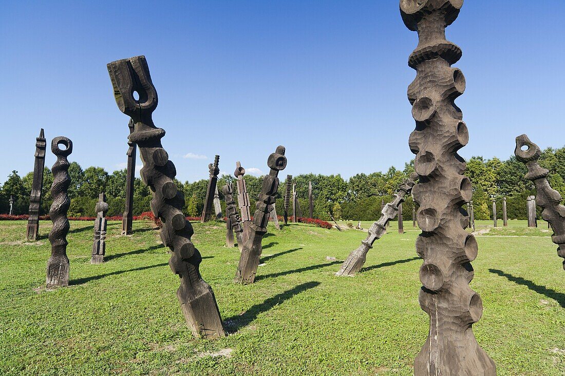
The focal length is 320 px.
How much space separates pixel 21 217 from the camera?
20.1 meters

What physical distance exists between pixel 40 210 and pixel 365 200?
37915 mm

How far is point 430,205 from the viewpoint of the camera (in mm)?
2271

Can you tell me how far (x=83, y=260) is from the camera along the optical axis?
34.6 ft

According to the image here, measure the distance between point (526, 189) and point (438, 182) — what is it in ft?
186

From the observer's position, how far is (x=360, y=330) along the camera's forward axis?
430cm

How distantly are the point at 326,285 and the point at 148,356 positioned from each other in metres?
4.04

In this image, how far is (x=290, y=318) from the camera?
4770mm

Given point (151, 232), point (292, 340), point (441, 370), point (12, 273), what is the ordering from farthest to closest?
point (151, 232) > point (12, 273) > point (292, 340) > point (441, 370)

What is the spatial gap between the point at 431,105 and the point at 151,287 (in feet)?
21.8

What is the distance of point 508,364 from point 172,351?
3.66 m

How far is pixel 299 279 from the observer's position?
742 centimetres

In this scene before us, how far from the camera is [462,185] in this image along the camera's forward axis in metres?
2.23

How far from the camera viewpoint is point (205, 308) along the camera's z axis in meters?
3.93

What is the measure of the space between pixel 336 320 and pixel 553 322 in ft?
10.2

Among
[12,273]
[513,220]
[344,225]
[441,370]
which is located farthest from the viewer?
[513,220]

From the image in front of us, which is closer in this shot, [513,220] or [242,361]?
[242,361]

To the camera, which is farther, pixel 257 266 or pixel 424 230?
pixel 257 266

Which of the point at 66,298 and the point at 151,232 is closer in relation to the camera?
the point at 66,298

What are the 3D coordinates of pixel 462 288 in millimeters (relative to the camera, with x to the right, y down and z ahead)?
(1248, 700, 2207)

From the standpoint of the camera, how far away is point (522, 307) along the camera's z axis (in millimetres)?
5305

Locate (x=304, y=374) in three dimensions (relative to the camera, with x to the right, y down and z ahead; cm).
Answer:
(22, 187, 317)

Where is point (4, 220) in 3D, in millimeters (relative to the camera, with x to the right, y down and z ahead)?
(-16274, 1897, 18609)
